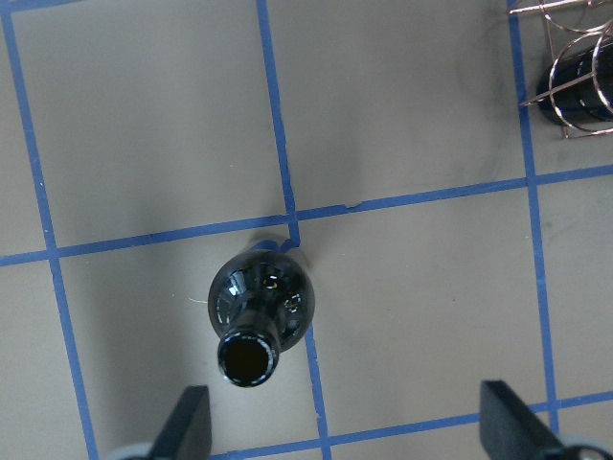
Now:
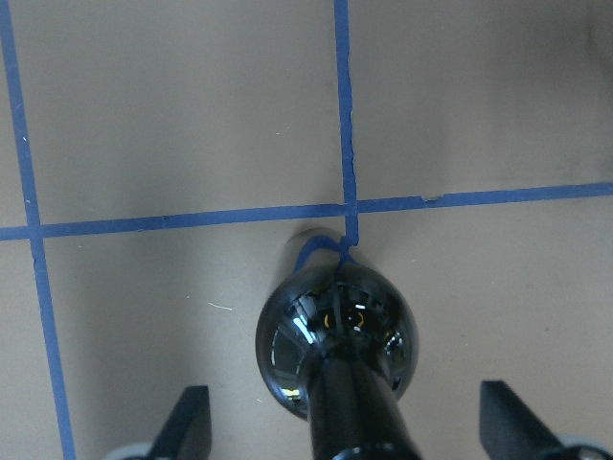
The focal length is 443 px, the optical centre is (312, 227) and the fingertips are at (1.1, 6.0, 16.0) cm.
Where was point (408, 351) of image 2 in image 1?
[305, 306]
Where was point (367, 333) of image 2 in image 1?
[276, 293]
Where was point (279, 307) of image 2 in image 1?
[220, 281]
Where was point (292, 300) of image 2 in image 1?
[229, 275]
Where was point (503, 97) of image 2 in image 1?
[398, 125]
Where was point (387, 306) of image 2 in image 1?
[292, 278]
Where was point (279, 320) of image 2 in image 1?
[219, 290]
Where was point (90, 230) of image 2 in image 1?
[94, 249]
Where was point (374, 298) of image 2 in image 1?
[285, 273]
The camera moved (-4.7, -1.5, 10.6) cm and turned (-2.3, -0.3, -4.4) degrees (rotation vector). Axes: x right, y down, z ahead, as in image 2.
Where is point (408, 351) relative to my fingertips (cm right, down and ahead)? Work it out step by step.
Match in image 1: (305, 306)
Lens distortion: small
With the camera's turn undone = (305, 306) rotated by (2.3, 0.3, 4.4) degrees = (302, 287)
Parallax in x = 302 − 408 = -106 px
Pixels from centre = 302 − 312 = -10 px
Depth = (focal length × move right − pixels from centre × move ahead) / parallax = (443 × (-4.7) − (-10) × 10.6) / (-106) = (-2082.1 − (-106)) / (-106) = -1976.1 / (-106) = 18.6 cm
Right of the camera = (x − centre x) × depth / focal length = (408 − 312) × 18.6 / 443 = 4.0 cm
Down from the camera = (y − centre y) × depth / focal length = (351 − 227) × 18.6 / 443 = 5.2 cm
Offset = (right, down, depth) − fingertips = (4.0, 5.2, 18.6) − (1.1, 6.0, 16.0) = (2.9, -0.8, 2.6) cm
Between the fingers? no
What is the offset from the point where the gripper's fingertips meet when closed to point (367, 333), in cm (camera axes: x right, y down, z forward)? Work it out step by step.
Match in image 1: (276, 293)
Lens distortion: small
With the camera's turn undone = (276, 293) rotated by (2.3, 0.3, 4.4) degrees = (274, 272)
Parallax in x = 274 − 367 = -93 px
Pixels from centre = 274 − 312 = -38 px
Depth = (focal length × move right − pixels from centre × move ahead) / parallax = (443 × (-4.7) − (-38) × 10.6) / (-93) = (-2082.1 − (-402.8)) / (-93) = -1679.3 / (-93) = 18.1 cm
Right of the camera = (x − centre x) × depth / focal length = (367 − 312) × 18.1 / 443 = 2.2 cm
Down from the camera = (y − centre y) × depth / focal length = (333 − 227) × 18.1 / 443 = 4.3 cm
Offset = (right, down, depth) − fingertips = (2.2, 4.3, 18.1) − (1.1, 6.0, 16.0) = (1.1, -1.7, 2.1) cm
Between the fingers? no
